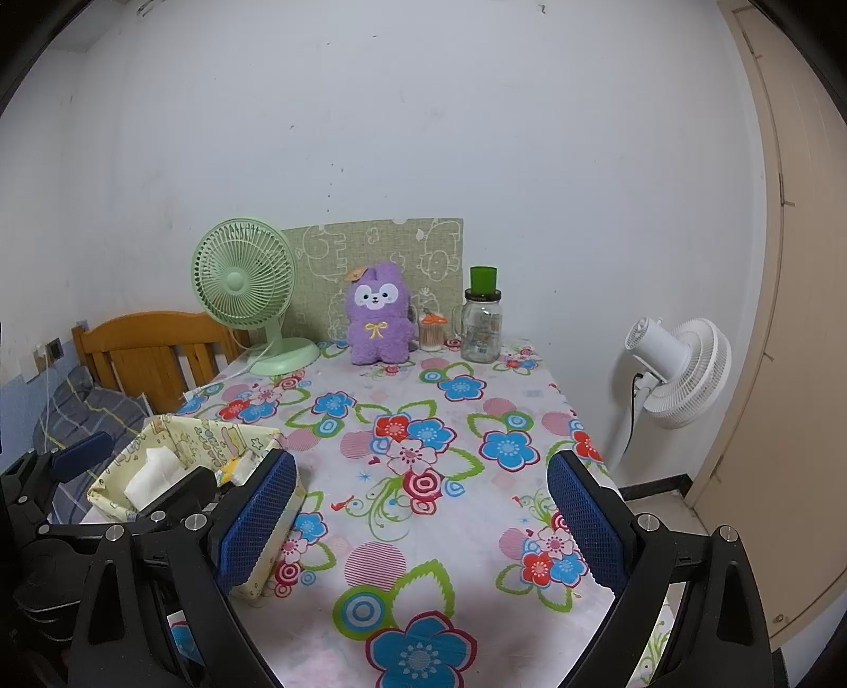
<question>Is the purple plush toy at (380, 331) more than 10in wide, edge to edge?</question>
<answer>No.</answer>
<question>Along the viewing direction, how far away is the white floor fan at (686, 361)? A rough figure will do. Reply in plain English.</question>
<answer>The camera sees the white floor fan at (686, 361) at a depth of 22in.</answer>
